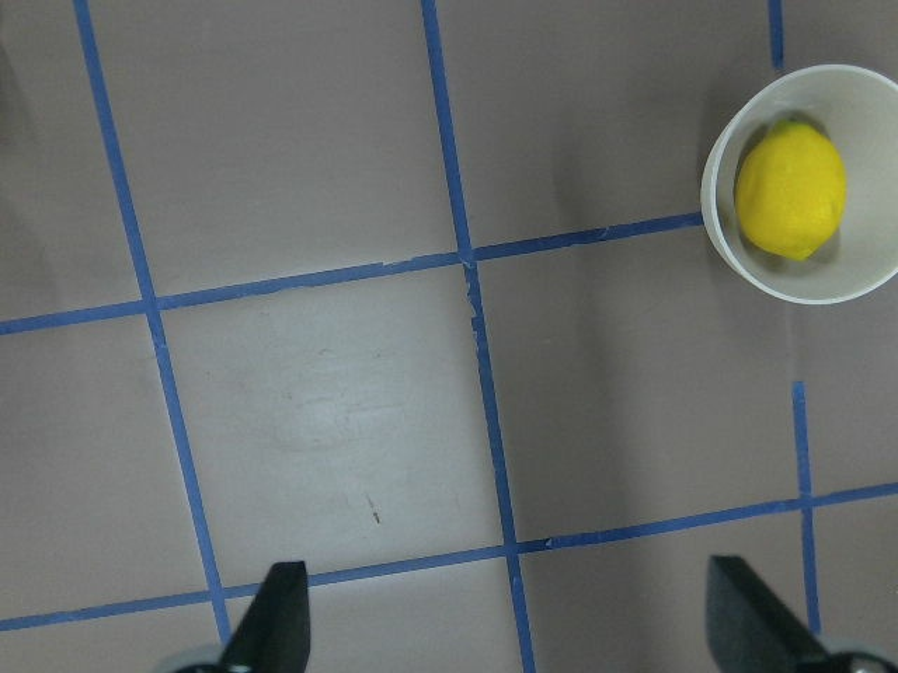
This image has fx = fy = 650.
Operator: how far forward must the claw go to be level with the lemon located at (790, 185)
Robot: 0.287 metres ahead.
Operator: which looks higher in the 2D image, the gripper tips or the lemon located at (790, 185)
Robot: In the 2D image, the lemon located at (790, 185) appears higher than the gripper tips.
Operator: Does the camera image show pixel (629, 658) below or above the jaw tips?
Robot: In the camera image, pixel (629, 658) is below the jaw tips.
